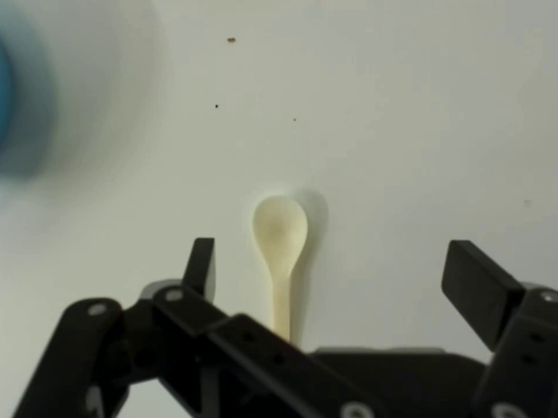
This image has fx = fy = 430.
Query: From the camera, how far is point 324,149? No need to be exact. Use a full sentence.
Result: The estimated depth of point 324,149 from the camera is 27 cm.
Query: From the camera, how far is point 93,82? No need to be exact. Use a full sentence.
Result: The estimated depth of point 93,82 from the camera is 29 cm.
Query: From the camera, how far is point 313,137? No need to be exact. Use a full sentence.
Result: The estimated depth of point 313,137 from the camera is 27 cm.
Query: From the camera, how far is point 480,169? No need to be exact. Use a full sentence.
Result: The estimated depth of point 480,169 from the camera is 26 cm.
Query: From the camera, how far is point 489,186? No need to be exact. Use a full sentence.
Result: The estimated depth of point 489,186 from the camera is 26 cm.
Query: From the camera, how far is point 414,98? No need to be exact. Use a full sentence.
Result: The estimated depth of point 414,98 from the camera is 26 cm.
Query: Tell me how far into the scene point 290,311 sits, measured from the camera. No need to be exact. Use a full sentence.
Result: Point 290,311 is at a depth of 29 cm.
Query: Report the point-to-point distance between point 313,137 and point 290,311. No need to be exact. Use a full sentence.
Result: The 3D distance between point 313,137 and point 290,311 comes to 12 cm.
